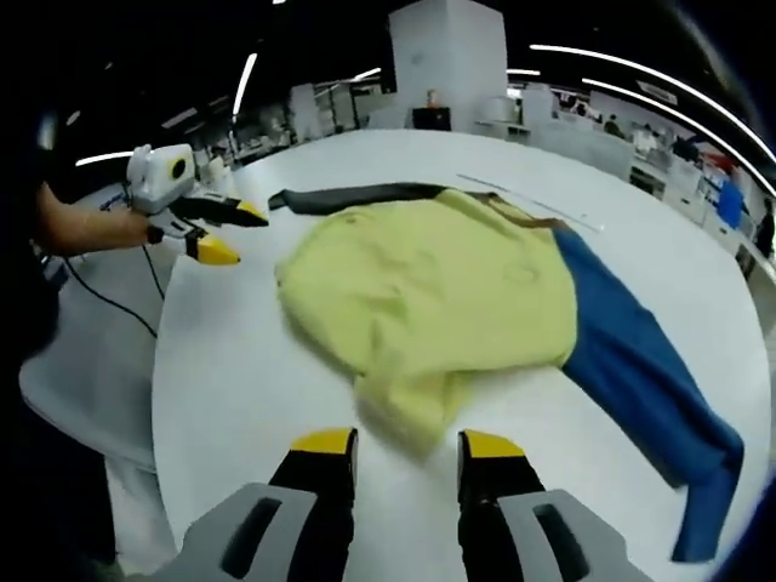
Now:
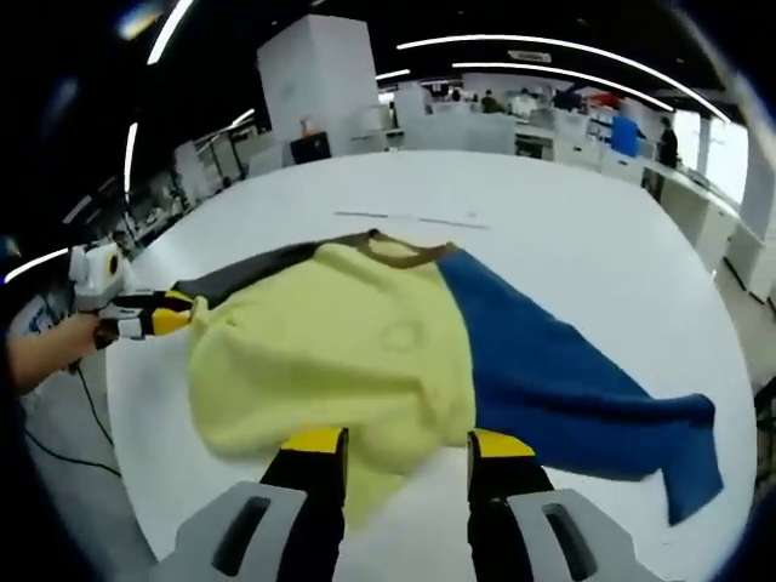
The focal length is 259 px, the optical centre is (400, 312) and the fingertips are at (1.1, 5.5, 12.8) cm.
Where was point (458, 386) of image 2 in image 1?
[565, 323]
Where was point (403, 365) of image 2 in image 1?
[521, 295]
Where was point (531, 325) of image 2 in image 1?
[626, 306]
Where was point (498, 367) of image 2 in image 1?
[597, 321]
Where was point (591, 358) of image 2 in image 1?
[664, 343]
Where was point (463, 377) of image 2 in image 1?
[569, 317]
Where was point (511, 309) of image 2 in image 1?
[610, 288]
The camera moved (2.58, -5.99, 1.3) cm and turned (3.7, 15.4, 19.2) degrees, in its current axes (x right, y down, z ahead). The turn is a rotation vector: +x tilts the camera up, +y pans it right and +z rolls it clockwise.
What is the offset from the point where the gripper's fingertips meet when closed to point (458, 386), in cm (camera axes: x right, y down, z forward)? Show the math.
Match in image 1: (565, 323)
Lens distortion: too large to triangulate
Depth ≈ 16.8 cm
Right of the camera ≈ 3.9 cm
Down from the camera ≈ 5.0 cm
Offset = (right, down, depth) - fingertips = (3.9, 5.0, 16.8) - (1.1, 5.5, 12.8) = (2.8, -0.5, 4.0) cm
If I closed now, would that point be between the fingertips? no
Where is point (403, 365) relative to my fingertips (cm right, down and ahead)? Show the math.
Match in image 1: (521, 295)
Lens distortion: small
Without the rotation = (521, 295) rotated by (-3.7, -15.4, -19.2) degrees = (436, 288)
Shift in y = 288 - 365 = -77 px
Pixels from centre = 288 - 312 = -24 px
Depth = (focal length * move down - pixels from centre * move ahead) / shift = (259 * (-5.99) - (-24) * 1.3) / (-77) = (-1551.41 - (-31.2)) / (-77) = -1520.21 / (-77) = 19.7 cm
Right of the camera = (x - centre x) * depth / focal length = (403 - 400) * 19.7 / 259 = 0.2 cm
Down from the camera = (y - centre y) * depth / focal length = (365 - 312) * 19.7 / 259 = 4.0 cm
Offset = (right, down, depth) - fingertips = (0.2, 4.0, 19.7) - (1.1, 5.5, 12.8) = (-0.9, -1.5, 6.9) cm
If I closed now, would that point be between the fingertips? no
